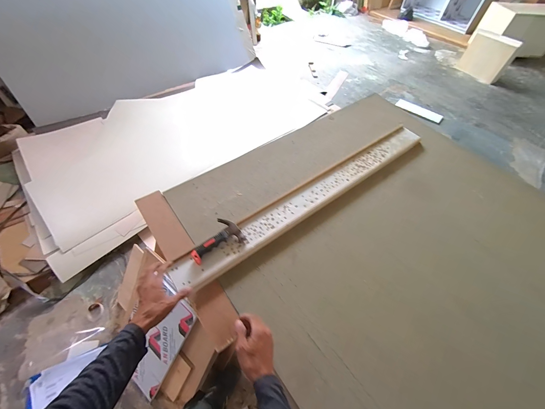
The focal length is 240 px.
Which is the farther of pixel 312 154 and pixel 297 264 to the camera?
pixel 312 154

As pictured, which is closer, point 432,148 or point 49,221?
point 432,148

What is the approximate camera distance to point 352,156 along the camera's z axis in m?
0.990

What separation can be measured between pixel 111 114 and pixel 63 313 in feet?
5.446

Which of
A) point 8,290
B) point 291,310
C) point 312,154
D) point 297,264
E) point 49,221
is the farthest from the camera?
point 49,221

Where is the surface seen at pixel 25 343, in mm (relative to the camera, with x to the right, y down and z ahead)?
(-1240, 696, 1206)

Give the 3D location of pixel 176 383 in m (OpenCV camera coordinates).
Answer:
(-0.429, 0.798, 1.074)

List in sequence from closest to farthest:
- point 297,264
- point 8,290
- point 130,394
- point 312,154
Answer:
1. point 297,264
2. point 312,154
3. point 130,394
4. point 8,290

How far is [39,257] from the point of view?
1.409m

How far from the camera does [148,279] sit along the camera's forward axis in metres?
0.575

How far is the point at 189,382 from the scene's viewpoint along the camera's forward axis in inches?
41.73

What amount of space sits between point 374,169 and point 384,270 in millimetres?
404

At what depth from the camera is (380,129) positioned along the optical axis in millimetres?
1102

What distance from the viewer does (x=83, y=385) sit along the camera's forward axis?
388mm

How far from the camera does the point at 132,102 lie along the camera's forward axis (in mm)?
2190

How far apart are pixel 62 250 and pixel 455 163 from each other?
2104 mm

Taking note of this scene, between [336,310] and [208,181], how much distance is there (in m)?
0.608

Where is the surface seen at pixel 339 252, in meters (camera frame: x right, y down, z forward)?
(0.213, 0.152, 0.762)

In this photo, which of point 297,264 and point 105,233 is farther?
point 105,233

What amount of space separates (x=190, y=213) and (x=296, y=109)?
7.114 feet

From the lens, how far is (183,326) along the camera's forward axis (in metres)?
1.003

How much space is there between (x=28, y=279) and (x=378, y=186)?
1.883 meters

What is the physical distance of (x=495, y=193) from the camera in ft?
3.090
